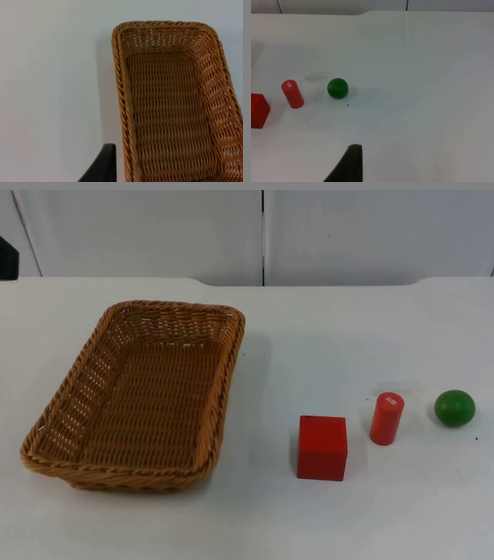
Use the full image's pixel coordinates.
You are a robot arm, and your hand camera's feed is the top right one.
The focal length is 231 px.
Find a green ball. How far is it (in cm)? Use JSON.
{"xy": [337, 87], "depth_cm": 47.5}
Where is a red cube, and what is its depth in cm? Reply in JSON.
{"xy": [258, 110], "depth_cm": 43.1}
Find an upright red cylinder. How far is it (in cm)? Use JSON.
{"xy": [292, 94], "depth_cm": 44.6}
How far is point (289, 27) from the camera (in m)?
0.67
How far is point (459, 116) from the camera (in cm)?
47.0
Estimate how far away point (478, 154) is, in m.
0.42
